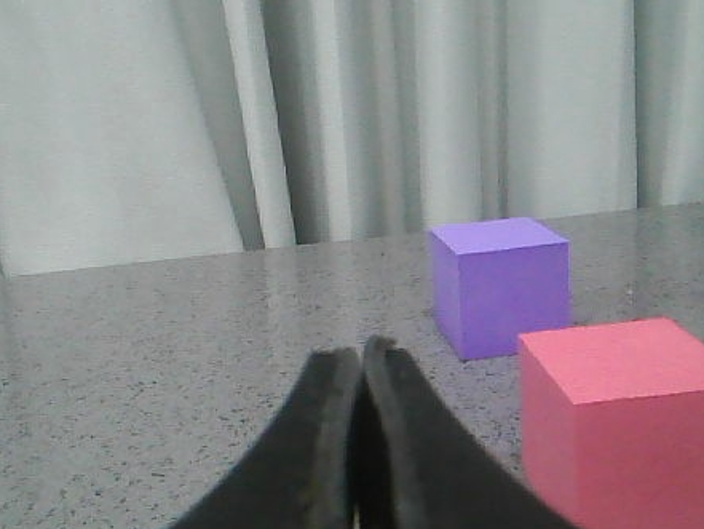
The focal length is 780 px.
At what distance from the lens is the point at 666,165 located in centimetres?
70.0

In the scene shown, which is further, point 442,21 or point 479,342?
point 442,21

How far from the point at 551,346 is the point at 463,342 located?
13.3 centimetres

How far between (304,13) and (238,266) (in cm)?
21.7

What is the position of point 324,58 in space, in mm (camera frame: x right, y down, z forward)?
(-23, -171, 641)

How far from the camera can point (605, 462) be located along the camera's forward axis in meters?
0.253

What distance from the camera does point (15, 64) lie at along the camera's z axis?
2.012ft

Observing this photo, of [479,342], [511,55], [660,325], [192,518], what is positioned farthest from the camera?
[511,55]

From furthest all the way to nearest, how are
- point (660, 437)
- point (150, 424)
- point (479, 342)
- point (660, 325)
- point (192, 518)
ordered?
point (479, 342), point (150, 424), point (660, 325), point (660, 437), point (192, 518)

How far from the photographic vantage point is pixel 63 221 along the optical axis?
65.4cm

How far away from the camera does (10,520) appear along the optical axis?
318 millimetres

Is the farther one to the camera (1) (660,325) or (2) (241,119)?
(2) (241,119)

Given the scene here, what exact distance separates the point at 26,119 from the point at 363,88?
27.6 centimetres

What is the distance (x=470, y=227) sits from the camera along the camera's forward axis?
45.4cm

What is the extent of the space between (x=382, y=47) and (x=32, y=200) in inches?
12.60

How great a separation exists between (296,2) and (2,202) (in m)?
0.292

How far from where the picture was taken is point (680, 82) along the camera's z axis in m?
0.669

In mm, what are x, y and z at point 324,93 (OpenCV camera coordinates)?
(-23, -144, 652)

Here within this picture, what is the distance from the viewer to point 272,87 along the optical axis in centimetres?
64.3

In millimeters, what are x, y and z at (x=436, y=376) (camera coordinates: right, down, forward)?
(44, 58, 408)

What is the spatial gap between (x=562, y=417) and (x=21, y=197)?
525mm

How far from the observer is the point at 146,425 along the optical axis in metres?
0.385

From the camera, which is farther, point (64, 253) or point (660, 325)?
point (64, 253)
